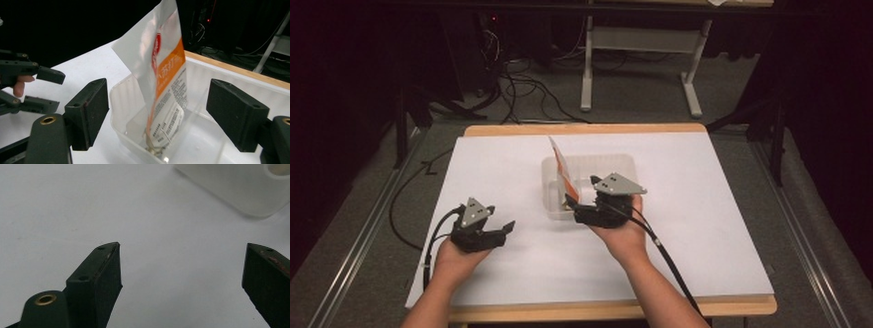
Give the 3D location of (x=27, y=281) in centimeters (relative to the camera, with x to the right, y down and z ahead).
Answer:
(-9.7, 2.9, 18.5)

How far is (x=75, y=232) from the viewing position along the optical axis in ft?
0.693

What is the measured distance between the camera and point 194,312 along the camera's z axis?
0.149 meters

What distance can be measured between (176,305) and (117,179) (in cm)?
16.6

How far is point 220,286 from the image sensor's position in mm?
158

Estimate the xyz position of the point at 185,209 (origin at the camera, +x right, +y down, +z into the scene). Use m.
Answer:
(0.040, -0.036, 0.210)

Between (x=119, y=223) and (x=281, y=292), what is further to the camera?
(x=119, y=223)

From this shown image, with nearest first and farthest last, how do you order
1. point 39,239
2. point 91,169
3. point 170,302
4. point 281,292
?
point 281,292, point 170,302, point 39,239, point 91,169

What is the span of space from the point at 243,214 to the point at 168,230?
0.237ft

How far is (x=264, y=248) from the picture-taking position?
0.092 metres

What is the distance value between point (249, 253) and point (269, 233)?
0.104 meters

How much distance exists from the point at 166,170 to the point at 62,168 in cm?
13.3

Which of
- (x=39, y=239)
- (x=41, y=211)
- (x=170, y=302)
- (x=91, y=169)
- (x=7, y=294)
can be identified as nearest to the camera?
(x=170, y=302)

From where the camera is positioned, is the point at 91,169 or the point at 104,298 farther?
the point at 91,169

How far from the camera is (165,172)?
250mm

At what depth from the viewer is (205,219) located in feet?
0.656

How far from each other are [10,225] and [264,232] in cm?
24.6

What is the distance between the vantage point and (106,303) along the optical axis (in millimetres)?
82

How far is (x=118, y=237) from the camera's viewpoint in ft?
0.657

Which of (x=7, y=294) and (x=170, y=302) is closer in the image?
(x=170, y=302)

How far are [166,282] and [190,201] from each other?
94mm

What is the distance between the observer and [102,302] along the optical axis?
0.078 m

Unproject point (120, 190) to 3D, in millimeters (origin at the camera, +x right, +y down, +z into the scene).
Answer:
(-27, -61, 240)
